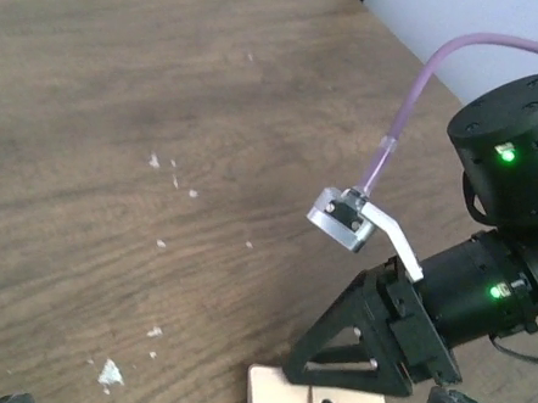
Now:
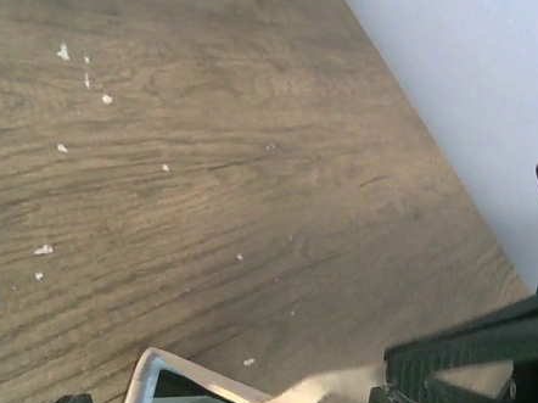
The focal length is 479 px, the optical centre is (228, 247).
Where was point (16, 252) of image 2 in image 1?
[133, 337]
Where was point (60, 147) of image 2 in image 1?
[159, 243]
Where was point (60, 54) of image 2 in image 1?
[151, 163]
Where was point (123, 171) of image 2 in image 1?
[213, 253]
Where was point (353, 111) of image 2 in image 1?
[426, 154]
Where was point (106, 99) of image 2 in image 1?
[192, 193]
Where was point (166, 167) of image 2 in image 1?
[249, 244]
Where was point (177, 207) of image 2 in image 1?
[262, 278]
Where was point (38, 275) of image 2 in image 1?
[152, 354]
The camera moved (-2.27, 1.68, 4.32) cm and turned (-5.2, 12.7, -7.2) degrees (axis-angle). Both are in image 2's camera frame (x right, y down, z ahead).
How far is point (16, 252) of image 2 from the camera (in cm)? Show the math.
In image 1: (133, 337)
Lens distortion: small
With the camera's turn undone = (133, 337) rotated by (5.2, -12.7, 7.2) degrees = (9, 277)
Parallax in y = 277 - 252 = 25 px
Pixels from centre = 277 - 247 = 30 px
Depth = (focal length * move down - pixels from centre * move ahead) / parallax = (479 * 1.68 - 30 * 4.32) / 25 = (804.72 - 129.6) / 25 = 675.12 / 25 = 27.0 cm
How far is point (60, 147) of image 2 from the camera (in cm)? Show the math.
In image 1: (159, 243)
Lens distortion: small
With the camera's turn undone = (159, 243) rotated by (5.2, -12.7, 7.2) degrees = (49, 182)
Parallax in y = 182 - 147 = 35 px
Pixels from centre = 182 - 247 = -65 px
Depth = (focal length * move down - pixels from centre * move ahead) / parallax = (479 * 1.68 - (-65) * 4.32) / 35 = (804.72 - (-280.8)) / 35 = 1085.52 / 35 = 31.0 cm
